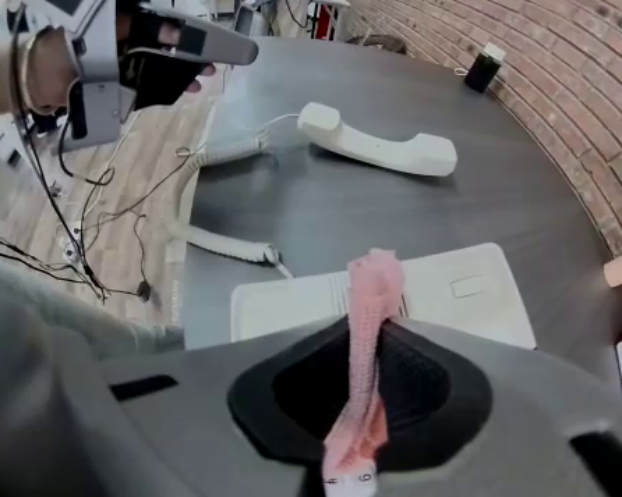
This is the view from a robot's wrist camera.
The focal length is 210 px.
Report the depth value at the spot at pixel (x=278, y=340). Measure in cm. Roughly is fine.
8 cm

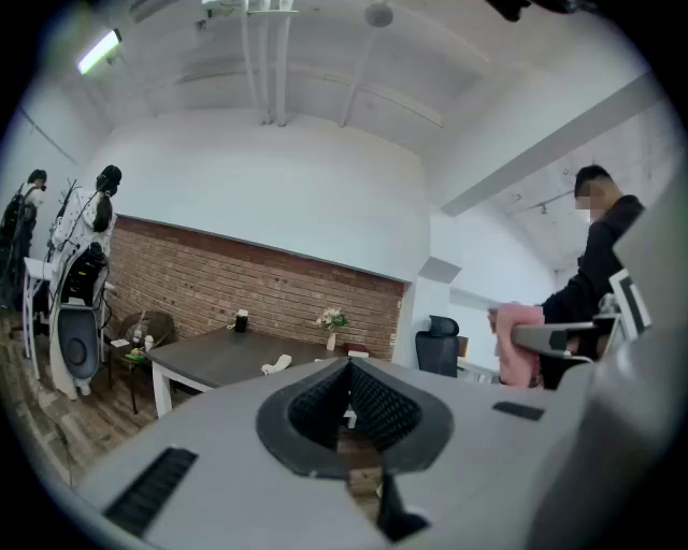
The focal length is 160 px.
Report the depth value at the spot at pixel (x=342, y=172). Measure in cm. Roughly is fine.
138 cm

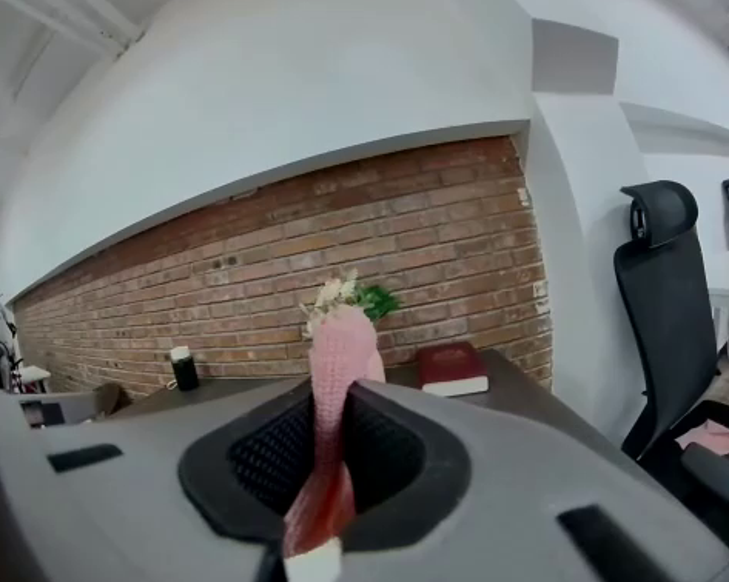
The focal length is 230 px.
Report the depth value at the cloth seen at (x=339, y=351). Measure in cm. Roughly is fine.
10 cm

